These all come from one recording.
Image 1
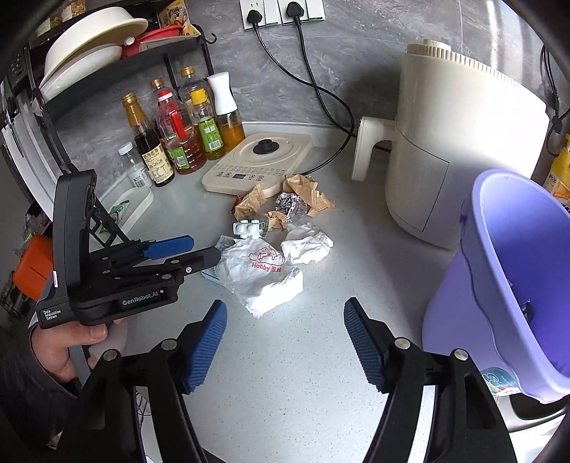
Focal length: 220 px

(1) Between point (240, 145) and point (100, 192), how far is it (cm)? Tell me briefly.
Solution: They're about 37.9 cm apart.
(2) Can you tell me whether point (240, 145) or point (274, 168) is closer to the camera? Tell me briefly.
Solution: Point (274, 168), I think.
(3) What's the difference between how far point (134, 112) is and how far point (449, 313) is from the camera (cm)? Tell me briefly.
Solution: Point (134, 112) sits 18.6 cm further back.
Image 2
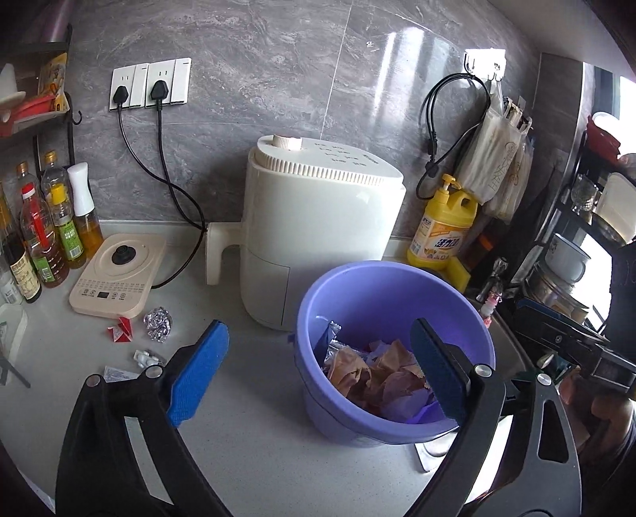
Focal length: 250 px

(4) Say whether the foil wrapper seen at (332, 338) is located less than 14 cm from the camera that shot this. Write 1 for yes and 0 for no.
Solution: 0
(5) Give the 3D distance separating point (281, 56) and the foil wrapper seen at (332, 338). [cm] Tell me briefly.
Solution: 44.9 cm
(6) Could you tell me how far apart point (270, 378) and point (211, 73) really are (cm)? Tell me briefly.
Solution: It's about 49.4 cm.
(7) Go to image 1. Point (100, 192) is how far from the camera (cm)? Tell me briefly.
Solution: Estimated at 39.1 cm.
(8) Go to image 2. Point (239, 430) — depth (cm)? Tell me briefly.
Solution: Point (239, 430) sits about 22.6 cm away.
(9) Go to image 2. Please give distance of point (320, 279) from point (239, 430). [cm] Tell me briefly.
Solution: I'd say 21.0 cm.
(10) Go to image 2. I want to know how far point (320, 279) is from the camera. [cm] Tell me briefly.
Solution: Approximately 23.4 cm.
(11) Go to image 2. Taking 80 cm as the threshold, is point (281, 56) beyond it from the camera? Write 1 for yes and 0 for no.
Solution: 0
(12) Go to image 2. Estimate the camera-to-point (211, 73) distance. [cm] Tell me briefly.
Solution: 30.6 cm.
